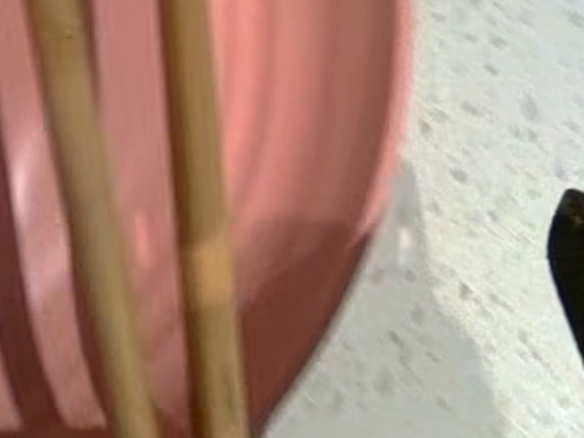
Input: Now find how far the flat pink plate at column 307, row 51 is from pixel column 297, row 228.
Output: I'd say 0.032 m.
Input: Now find how far pixel column 292, row 422 is from pixel column 313, row 0.
Output: I'd say 0.073 m.
Input: Now find how far pixel column 323, row 284 is from pixel column 538, row 65.
Output: I'd say 0.093 m.
Input: Now find how far pixel column 293, row 224 is from pixel column 567, row 75.
Output: I'd say 0.093 m.
Input: Next: the flat pink plate at column 307, row 51 or pixel column 567, row 75, which is closer to the camera?
Output: The flat pink plate at column 307, row 51 is closer to the camera.
Input: the depth at pixel column 538, row 65?
Output: 0.212 m or so.
